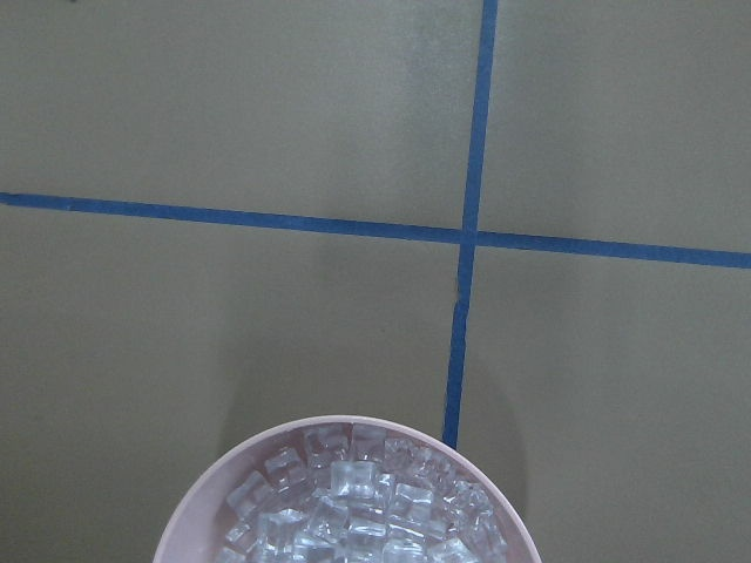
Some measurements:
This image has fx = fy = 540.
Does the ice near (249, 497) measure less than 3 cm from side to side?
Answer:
Yes.
